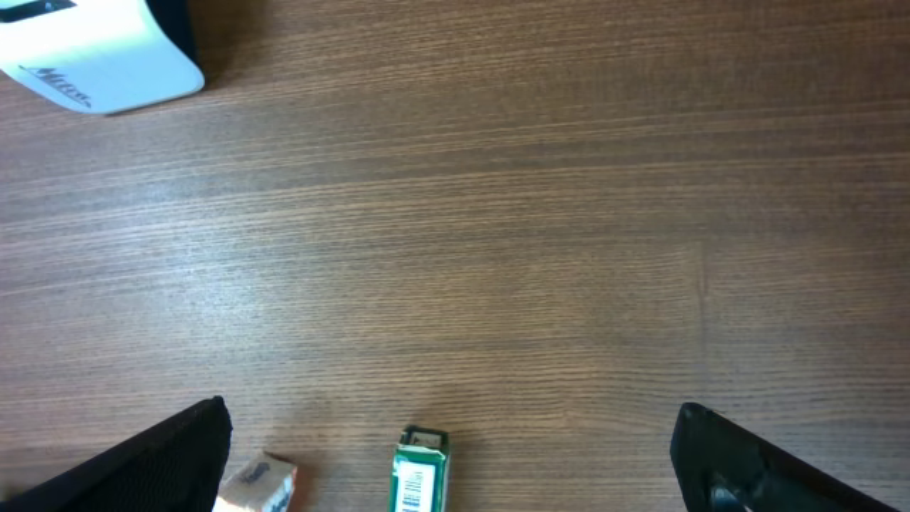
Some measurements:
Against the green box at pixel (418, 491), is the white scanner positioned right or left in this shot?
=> Left
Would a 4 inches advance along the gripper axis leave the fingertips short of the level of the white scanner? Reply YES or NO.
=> YES
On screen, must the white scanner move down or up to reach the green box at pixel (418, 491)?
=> Down
